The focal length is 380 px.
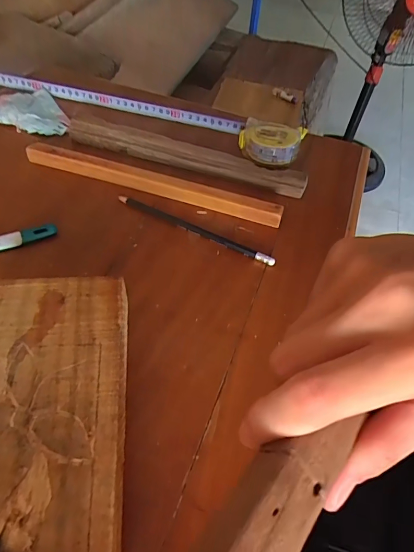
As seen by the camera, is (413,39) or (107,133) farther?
(413,39)

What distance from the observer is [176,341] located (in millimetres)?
311

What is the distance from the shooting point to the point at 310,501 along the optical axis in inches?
5.20

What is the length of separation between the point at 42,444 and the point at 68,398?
0.094 feet

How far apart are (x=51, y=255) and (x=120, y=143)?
17.1 centimetres

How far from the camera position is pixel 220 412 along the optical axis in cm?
27.7

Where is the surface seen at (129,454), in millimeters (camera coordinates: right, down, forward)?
(-52, 119, 256)

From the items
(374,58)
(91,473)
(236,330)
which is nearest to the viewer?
(91,473)

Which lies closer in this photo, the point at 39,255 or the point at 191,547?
the point at 191,547

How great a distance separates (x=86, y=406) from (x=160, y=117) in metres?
0.407

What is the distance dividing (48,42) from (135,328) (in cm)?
90.1

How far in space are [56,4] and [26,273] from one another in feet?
4.026

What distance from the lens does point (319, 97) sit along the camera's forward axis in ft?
3.661

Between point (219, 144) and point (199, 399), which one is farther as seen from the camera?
point (219, 144)

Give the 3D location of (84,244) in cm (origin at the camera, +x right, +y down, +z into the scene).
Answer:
(-12.0, -3.1, 37.8)

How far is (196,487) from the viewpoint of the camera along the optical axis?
0.249 meters

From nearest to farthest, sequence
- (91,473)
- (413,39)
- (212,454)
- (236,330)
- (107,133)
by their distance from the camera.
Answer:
(91,473) → (212,454) → (236,330) → (107,133) → (413,39)

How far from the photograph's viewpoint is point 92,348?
0.261 meters

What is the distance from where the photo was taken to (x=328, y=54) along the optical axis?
1.327 metres

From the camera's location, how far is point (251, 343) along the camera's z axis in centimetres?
31.6

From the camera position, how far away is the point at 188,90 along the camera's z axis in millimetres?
1181

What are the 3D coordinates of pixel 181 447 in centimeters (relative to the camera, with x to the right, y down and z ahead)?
(-1.7, 11.7, 26.3)

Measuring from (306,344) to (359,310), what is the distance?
0.025 m
